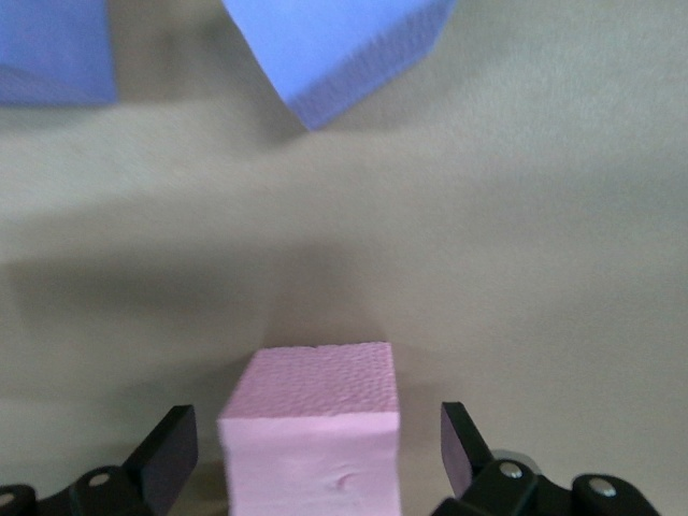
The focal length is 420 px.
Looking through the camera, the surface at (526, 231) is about 17.9 cm away.
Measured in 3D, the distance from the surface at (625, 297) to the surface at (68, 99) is 25.0 cm.
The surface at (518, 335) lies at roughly 18.7 cm from the camera.
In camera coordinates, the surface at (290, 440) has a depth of 13.3 cm.
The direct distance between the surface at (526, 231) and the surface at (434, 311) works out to 5.2 cm.
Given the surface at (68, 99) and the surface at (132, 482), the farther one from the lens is the surface at (68, 99).
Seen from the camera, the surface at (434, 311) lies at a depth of 18.6 cm.
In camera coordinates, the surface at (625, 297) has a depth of 18.2 cm.
